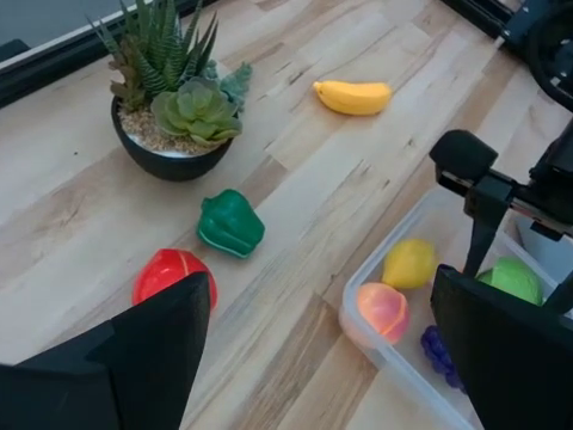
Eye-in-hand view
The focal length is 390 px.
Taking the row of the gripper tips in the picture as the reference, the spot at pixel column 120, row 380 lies below it.
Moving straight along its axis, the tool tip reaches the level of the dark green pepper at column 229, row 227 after 19 cm.
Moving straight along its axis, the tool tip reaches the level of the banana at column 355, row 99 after 36 cm.
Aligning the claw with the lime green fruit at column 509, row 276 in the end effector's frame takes 15 cm to the right and 8 cm down.
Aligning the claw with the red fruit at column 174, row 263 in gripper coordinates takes 9 cm to the left and 7 cm down.
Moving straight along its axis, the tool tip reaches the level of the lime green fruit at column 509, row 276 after 15 cm.
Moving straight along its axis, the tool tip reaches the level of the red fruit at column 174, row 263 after 15 cm.
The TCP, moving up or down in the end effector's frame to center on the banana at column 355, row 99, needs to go 3 cm up.
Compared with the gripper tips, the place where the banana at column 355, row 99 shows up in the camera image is higher.
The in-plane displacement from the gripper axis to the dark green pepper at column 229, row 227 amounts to 5 cm to the left and 6 cm down.
